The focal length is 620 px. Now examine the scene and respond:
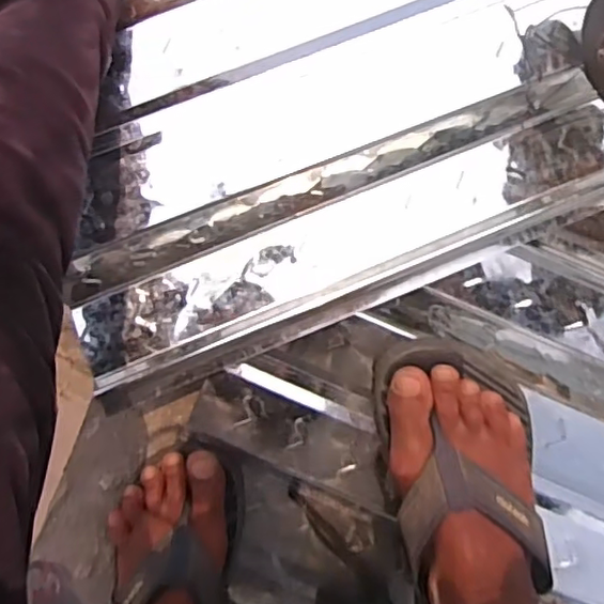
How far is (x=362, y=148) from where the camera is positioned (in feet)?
1.498

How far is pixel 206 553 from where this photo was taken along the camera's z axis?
0.540 m

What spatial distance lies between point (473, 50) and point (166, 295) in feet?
0.950

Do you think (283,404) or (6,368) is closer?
(6,368)

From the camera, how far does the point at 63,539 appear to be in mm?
587

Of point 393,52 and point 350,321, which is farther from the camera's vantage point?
point 350,321

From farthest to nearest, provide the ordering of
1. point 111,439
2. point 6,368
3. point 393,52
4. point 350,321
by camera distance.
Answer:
1. point 111,439
2. point 350,321
3. point 393,52
4. point 6,368

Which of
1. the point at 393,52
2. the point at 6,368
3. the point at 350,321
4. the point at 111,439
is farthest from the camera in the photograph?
the point at 111,439

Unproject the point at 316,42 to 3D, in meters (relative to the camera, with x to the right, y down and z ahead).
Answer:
(0.011, -0.185, 0.415)

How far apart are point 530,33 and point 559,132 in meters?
0.093

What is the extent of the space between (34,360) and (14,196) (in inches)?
2.75

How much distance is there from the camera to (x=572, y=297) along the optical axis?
55.0 cm

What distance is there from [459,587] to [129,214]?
0.327 metres

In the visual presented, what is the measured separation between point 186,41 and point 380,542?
0.458m

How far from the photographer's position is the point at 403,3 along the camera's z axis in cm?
41.7

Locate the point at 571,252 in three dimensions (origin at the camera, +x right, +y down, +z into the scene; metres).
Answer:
(0.218, -0.048, 0.541)

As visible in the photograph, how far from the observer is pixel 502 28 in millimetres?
433

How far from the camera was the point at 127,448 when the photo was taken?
1.863ft

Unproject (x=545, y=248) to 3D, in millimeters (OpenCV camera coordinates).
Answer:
(197, -51, 538)

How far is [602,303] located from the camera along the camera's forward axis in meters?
0.553

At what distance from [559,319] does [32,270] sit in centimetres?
44.4

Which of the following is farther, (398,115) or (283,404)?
(283,404)

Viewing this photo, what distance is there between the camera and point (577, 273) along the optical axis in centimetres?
54.5
